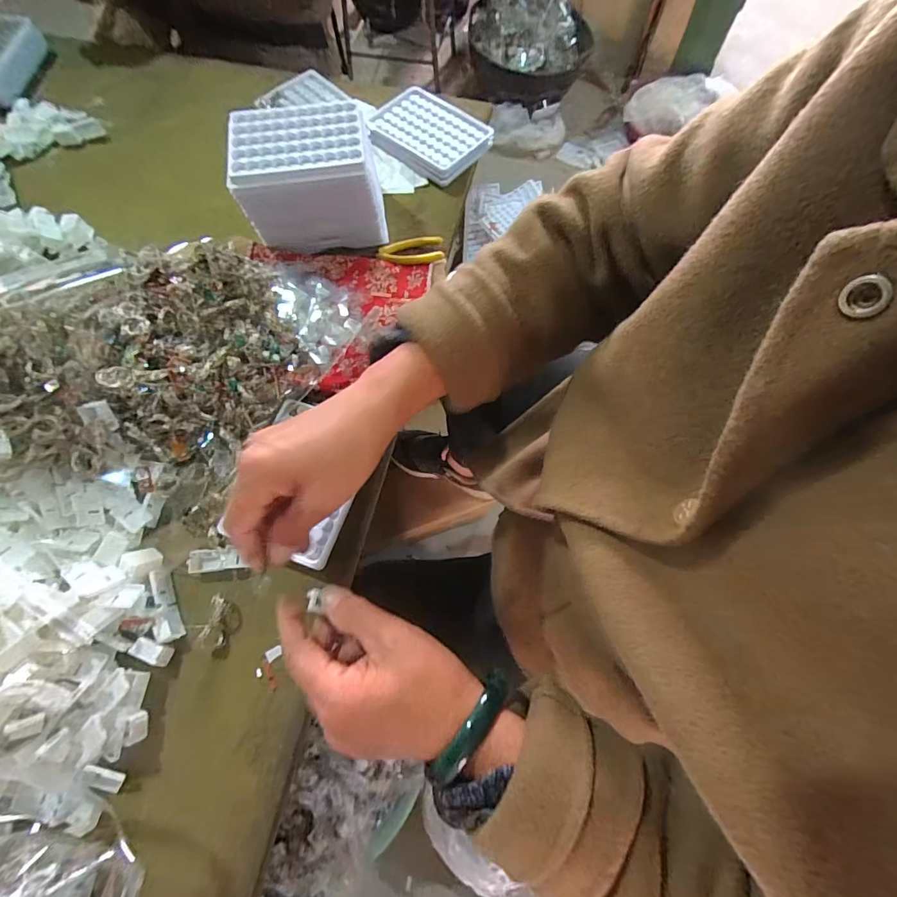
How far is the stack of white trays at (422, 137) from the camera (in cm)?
52.3
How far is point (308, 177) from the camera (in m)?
0.396
